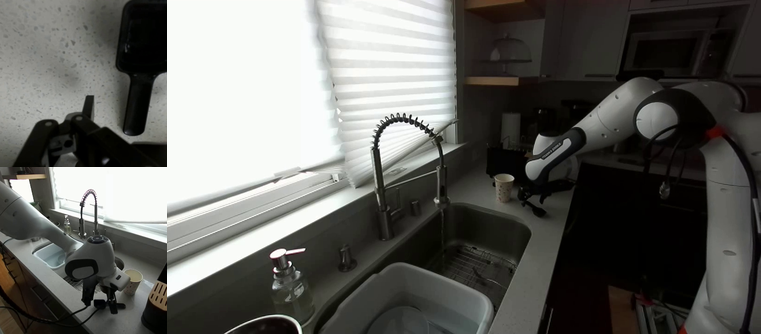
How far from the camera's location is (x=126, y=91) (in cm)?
16.9

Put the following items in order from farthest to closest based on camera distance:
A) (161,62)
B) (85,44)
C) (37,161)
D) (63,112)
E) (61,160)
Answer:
1. (61,160)
2. (63,112)
3. (85,44)
4. (161,62)
5. (37,161)

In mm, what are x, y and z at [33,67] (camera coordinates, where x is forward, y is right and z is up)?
(167, -45, 15)

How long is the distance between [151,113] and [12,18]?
0.513 feet

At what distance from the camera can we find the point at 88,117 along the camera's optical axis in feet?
0.41

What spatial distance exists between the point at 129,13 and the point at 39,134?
90 millimetres

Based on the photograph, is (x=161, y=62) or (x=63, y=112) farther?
(x=63, y=112)

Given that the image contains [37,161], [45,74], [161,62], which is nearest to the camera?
[37,161]

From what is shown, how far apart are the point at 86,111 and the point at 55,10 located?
0.08 meters

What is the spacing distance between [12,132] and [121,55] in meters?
0.17

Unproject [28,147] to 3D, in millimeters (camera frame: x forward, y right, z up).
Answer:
(94, -28, -33)

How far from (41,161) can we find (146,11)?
4.01 inches

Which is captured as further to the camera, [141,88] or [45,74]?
[45,74]

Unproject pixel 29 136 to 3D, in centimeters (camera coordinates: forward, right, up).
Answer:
(10.3, -3.0, -3.0)

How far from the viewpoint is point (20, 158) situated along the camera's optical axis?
0.09m

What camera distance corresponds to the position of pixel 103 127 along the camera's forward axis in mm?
99

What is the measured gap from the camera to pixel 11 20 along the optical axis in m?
0.15

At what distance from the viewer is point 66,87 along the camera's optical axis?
0.17m

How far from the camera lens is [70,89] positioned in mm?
176

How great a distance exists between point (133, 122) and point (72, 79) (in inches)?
2.92

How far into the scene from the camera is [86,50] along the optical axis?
15.1 cm

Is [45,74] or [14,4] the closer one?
[14,4]

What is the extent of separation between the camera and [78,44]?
14.9cm
